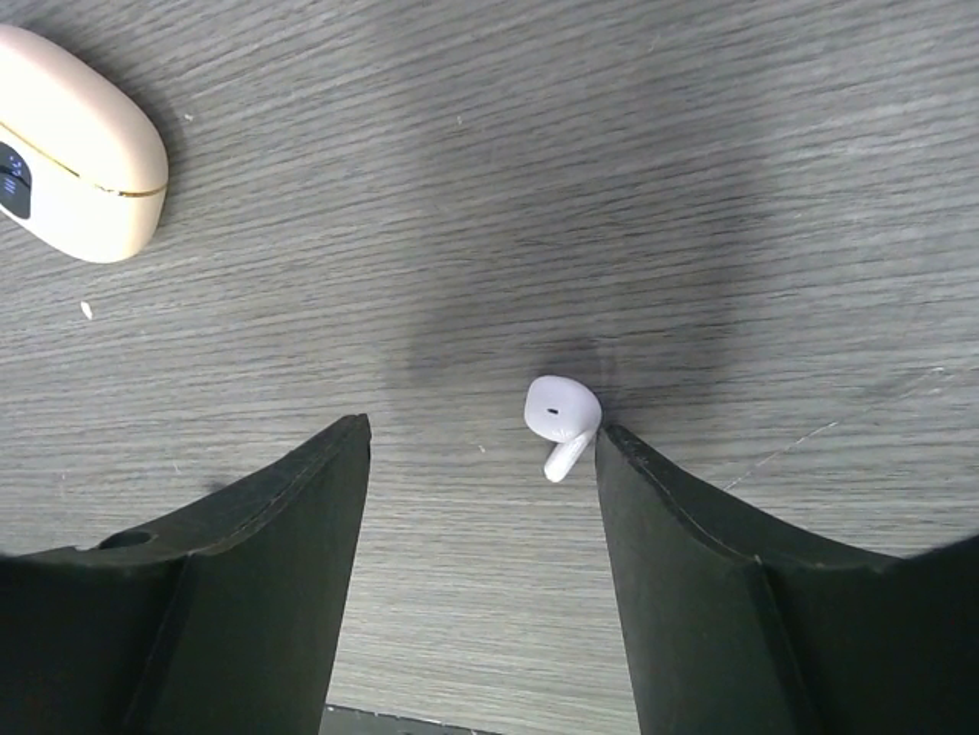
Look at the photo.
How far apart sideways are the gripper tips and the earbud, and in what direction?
19 mm to the right
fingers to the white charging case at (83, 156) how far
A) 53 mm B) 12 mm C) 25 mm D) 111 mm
D
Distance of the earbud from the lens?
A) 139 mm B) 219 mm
A
